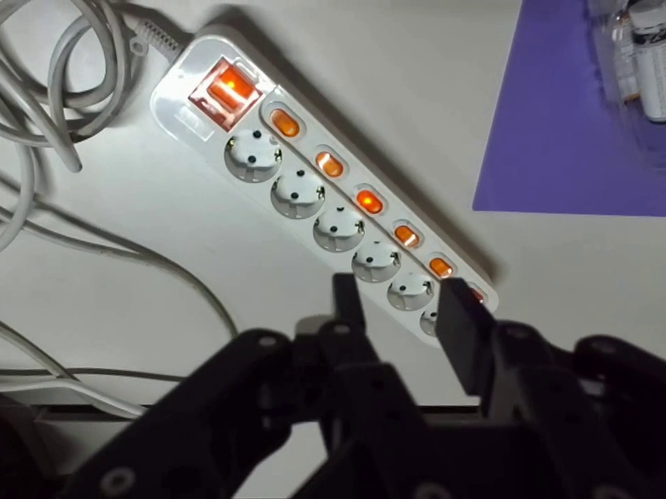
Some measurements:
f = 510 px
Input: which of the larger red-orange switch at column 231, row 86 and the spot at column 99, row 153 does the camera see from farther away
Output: I'd go with the spot at column 99, row 153.
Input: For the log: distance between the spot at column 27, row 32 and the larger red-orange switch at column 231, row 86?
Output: My estimate is 141 mm.
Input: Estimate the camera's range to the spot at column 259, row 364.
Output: Around 109 mm.
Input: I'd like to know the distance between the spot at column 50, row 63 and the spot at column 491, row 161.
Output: That's roughly 325 mm.
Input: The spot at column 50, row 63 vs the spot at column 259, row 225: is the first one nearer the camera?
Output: yes
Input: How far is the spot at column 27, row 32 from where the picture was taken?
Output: Looks like 323 mm.
